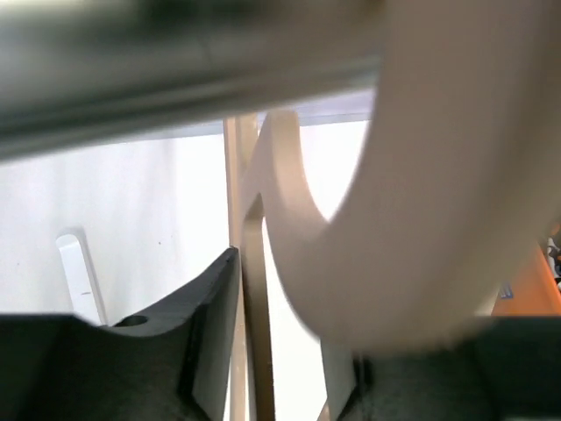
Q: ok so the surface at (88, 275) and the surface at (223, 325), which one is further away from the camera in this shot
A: The surface at (88, 275).
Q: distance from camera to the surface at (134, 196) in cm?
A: 55.3 cm.
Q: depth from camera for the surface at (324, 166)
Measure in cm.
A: 62.2 cm.
